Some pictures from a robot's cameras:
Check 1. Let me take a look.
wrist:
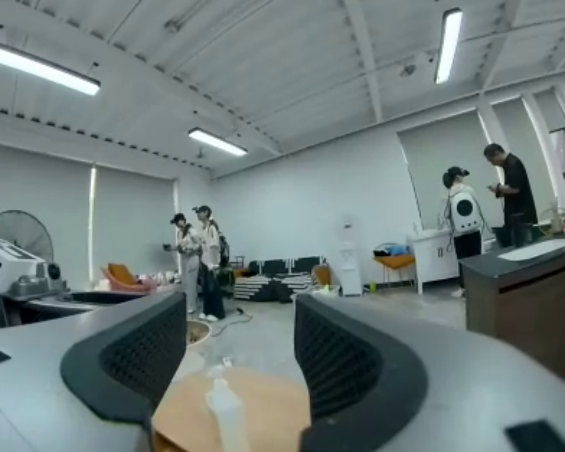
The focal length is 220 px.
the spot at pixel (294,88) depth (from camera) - 2.41m
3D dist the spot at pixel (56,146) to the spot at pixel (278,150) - 3.74m
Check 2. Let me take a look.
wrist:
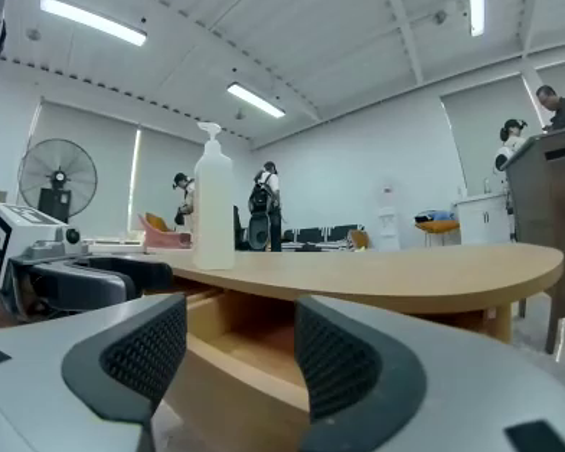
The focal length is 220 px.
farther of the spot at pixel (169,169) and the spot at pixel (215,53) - the spot at pixel (169,169)
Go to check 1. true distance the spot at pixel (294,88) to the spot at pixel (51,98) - 3.07m
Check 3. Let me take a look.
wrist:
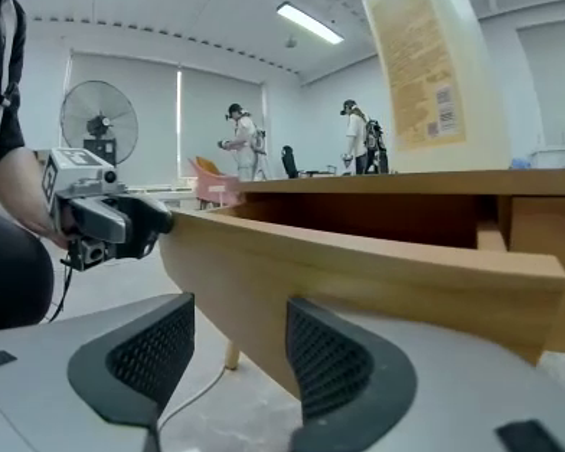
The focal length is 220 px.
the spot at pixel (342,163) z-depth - 3.98m
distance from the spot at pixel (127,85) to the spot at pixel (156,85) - 0.46m
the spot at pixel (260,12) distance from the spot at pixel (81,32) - 2.59m
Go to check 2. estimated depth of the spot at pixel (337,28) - 1.94m
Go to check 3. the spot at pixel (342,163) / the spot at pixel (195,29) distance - 3.41m
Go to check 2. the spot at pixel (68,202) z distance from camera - 1.78m
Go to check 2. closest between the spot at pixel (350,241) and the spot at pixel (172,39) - the spot at pixel (172,39)
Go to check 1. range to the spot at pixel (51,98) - 1.37m
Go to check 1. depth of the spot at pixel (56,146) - 1.98m
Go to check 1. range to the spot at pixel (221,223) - 4.82m
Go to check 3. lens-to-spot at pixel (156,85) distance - 2.56m
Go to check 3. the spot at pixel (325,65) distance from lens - 3.61m
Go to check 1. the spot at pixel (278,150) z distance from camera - 3.90m
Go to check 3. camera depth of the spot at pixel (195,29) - 2.23m
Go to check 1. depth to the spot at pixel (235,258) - 4.57m
